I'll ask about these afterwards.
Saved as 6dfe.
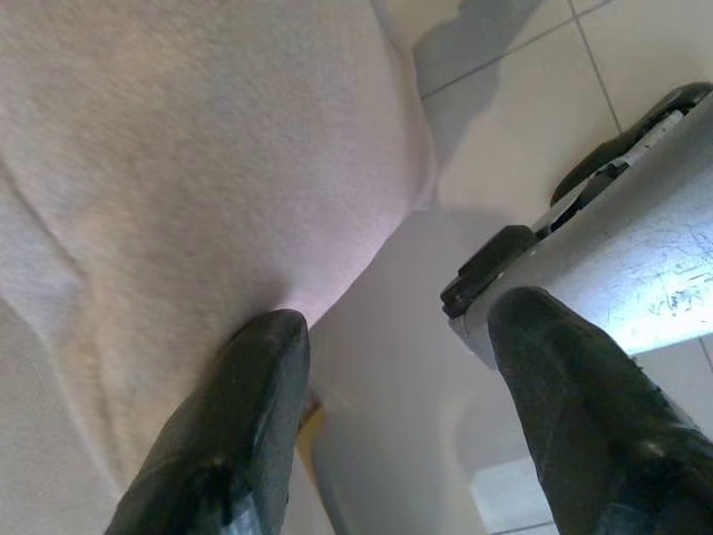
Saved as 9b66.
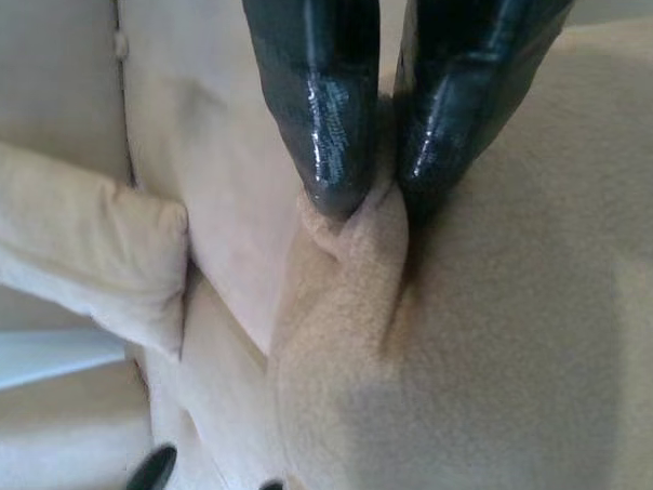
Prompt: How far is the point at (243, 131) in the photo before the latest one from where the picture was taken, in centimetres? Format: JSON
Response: {"answer_cm": 9.3}

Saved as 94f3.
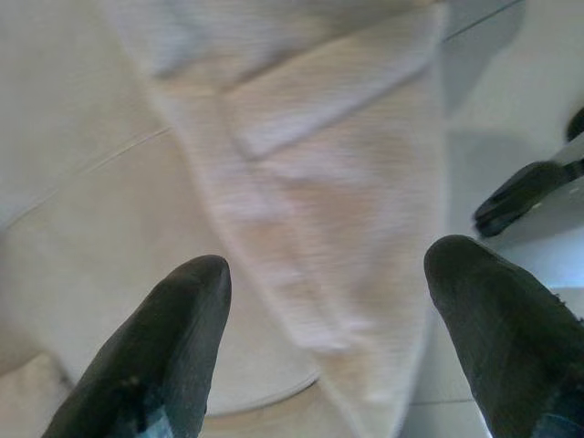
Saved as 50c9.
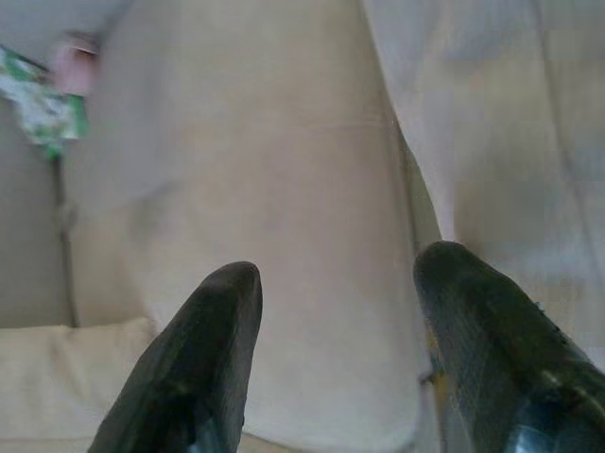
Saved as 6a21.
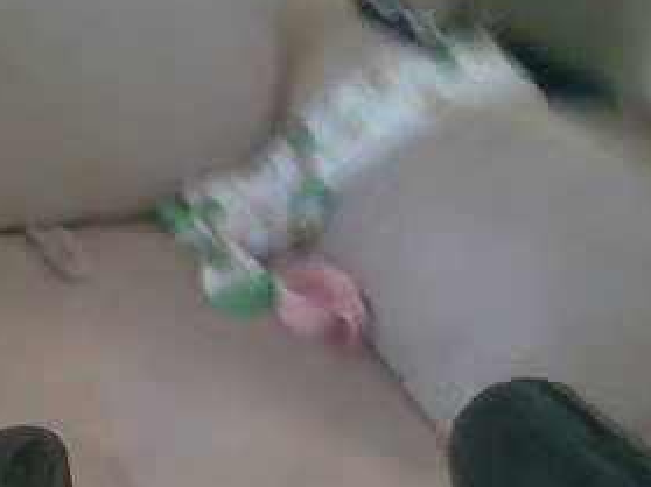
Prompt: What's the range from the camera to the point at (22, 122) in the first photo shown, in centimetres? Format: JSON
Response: {"answer_cm": 7.8}

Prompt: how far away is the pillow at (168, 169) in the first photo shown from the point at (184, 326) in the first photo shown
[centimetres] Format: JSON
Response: {"answer_cm": 3.0}

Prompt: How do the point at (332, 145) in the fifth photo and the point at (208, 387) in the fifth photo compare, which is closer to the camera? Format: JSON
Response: {"answer": "point at (208, 387) in the fifth photo"}

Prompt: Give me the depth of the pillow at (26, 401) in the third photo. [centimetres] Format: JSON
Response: {"answer_cm": 44.7}

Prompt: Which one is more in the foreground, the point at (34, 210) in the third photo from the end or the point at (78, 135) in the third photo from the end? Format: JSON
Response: {"answer": "point at (78, 135) in the third photo from the end"}

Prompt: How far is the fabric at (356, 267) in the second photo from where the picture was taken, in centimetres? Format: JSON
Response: {"answer_cm": 8.2}

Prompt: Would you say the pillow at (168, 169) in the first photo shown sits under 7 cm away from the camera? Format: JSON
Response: {"answer": false}

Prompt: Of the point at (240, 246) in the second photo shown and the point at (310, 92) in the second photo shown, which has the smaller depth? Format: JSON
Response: {"answer": "point at (310, 92) in the second photo shown"}

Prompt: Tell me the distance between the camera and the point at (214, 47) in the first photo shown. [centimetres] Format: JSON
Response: {"answer_cm": 8.9}

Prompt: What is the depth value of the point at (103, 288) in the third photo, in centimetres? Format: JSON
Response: {"answer_cm": 40.6}

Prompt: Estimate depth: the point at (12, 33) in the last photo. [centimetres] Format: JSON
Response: {"answer_cm": 91.3}

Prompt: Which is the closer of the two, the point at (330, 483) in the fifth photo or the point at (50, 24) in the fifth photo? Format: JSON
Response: {"answer": "point at (330, 483) in the fifth photo"}

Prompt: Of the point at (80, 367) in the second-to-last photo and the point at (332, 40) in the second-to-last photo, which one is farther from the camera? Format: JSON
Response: {"answer": "point at (80, 367) in the second-to-last photo"}

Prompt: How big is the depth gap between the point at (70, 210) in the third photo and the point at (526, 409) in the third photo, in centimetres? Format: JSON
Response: {"answer_cm": 32.1}

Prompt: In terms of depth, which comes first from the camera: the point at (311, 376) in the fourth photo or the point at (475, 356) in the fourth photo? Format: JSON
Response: {"answer": "point at (475, 356) in the fourth photo"}

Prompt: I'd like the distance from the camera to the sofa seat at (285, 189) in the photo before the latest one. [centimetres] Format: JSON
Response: {"answer_cm": 33.7}

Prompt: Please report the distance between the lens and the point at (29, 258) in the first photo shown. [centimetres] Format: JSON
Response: {"answer_cm": 8.9}

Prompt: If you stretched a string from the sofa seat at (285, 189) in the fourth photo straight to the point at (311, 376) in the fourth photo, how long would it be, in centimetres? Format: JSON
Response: {"answer_cm": 16.8}

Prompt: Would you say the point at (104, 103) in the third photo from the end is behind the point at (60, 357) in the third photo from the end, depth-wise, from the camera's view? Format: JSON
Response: {"answer": false}

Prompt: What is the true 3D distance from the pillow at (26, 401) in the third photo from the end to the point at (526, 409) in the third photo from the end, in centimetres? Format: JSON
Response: {"answer_cm": 55.7}

